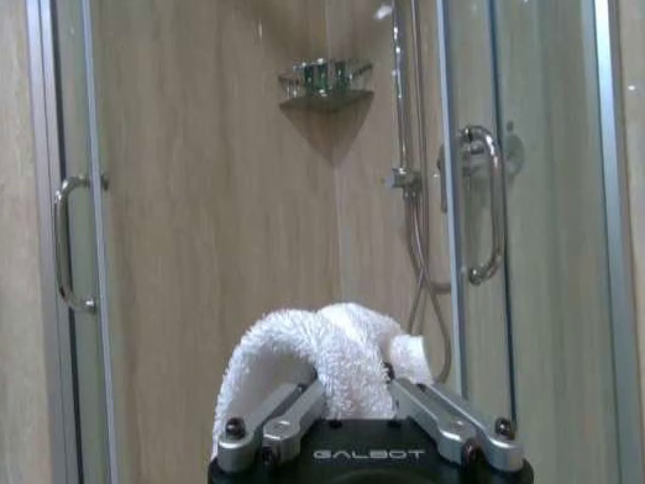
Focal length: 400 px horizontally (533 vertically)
depth of the towel at <313, 361>	0.18 m
closer to camera (the spot at pixel <354, 150> vs the spot at pixel <438, 292>)	the spot at pixel <438, 292>
est. distance the spot at pixel <248, 83> to the towel at <313, 361>	1.16 m
deeper object, the spot at pixel <326, 58> vs the spot at pixel <185, 146>	the spot at pixel <326, 58>
lens-to-spot at pixel <246, 187> distance	1.22 m
the spot at pixel <248, 83> observed depth	1.24 m
